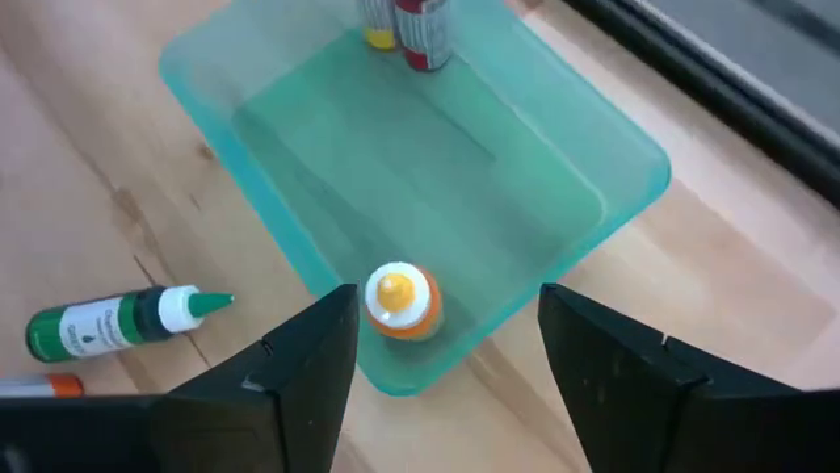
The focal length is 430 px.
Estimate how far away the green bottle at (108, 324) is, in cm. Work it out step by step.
Physical span: about 12.4 cm
Edges: (26, 341), (233, 299)
Apparent span = sqrt((233 - 26)^2 + (341 - 299)^2) = 211 px
Depth = focal length * physical span / apparent span = 430 * 12.4 / 211 = 25.3 cm
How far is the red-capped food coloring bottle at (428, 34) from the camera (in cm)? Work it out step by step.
Physical span: about 3.3 cm
Edges: (399, 36), (449, 33)
Apparent span = sqrt((449 - 399)^2 + (36 - 33)^2) = 50 px
Depth = focal length * physical span / apparent span = 430 * 3.3 / 50 = 28.4 cm
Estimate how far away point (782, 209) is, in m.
0.266
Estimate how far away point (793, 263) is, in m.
0.258
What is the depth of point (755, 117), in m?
0.266
